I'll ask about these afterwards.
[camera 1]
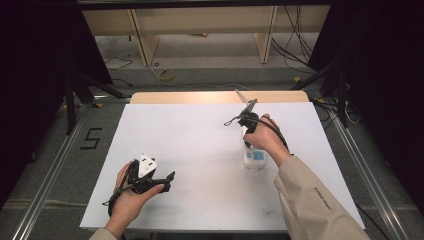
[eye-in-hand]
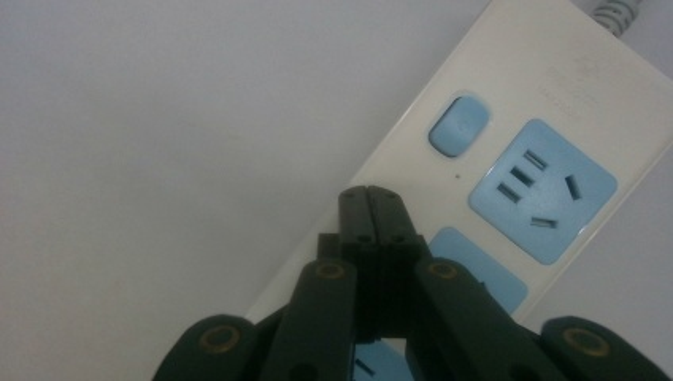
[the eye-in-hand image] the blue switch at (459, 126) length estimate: 0.8 inches
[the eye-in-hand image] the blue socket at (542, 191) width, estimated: 1.3 inches
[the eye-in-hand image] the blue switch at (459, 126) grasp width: 0.5 inches
